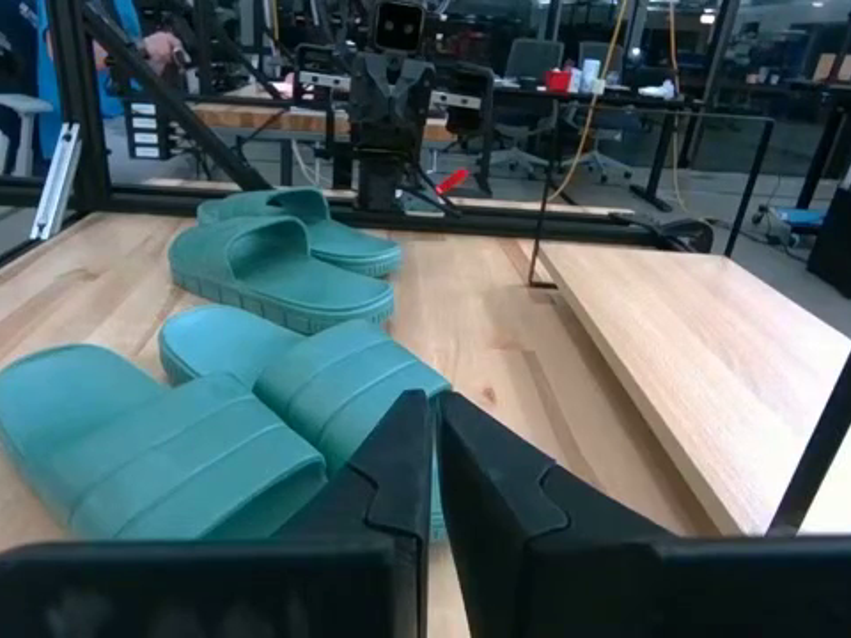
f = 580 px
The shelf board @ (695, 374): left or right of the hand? Right.
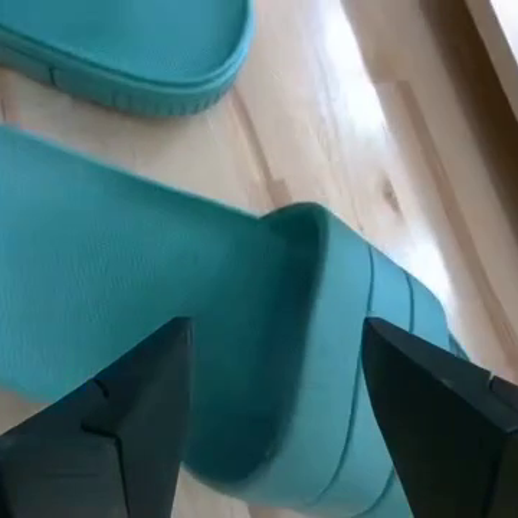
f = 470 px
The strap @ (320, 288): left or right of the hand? Right.
